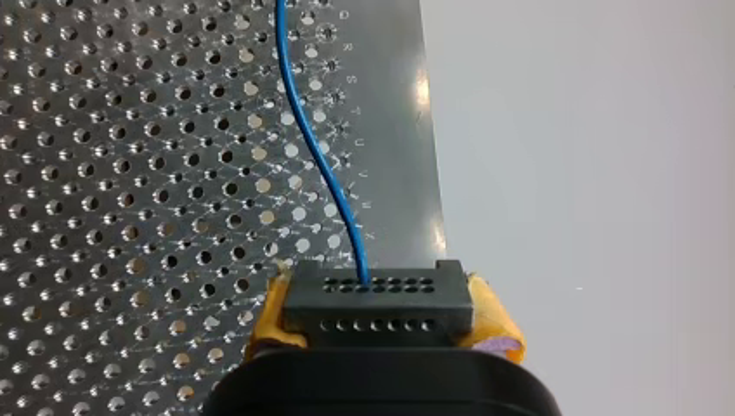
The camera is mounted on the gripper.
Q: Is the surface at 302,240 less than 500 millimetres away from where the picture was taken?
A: Yes.
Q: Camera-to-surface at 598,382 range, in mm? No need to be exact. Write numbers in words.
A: Three hundred fifty-six millimetres.
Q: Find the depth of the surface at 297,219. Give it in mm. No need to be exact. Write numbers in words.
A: Three hundred twenty-five millimetres.
